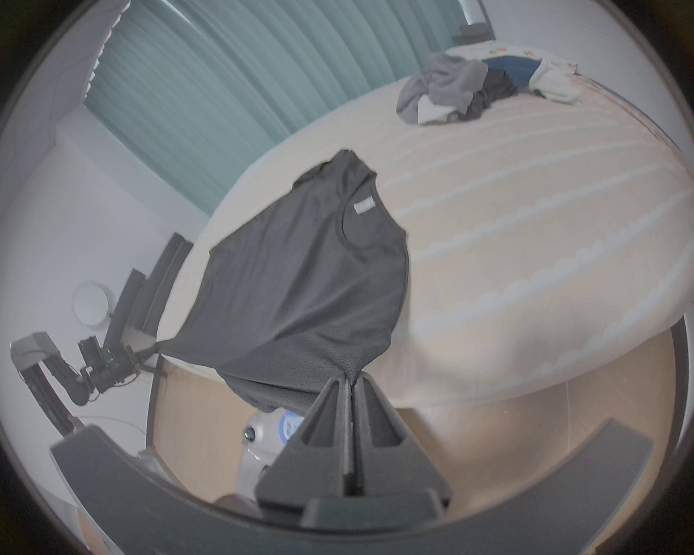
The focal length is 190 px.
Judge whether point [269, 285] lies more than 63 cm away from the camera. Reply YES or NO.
NO
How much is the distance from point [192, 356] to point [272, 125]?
182.6 cm
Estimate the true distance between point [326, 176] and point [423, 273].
32.6 cm
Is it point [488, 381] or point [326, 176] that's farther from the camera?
point [326, 176]
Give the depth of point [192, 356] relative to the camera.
30.6 cm
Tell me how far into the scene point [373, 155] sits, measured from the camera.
36.1 cm
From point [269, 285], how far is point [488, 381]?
29.8 cm
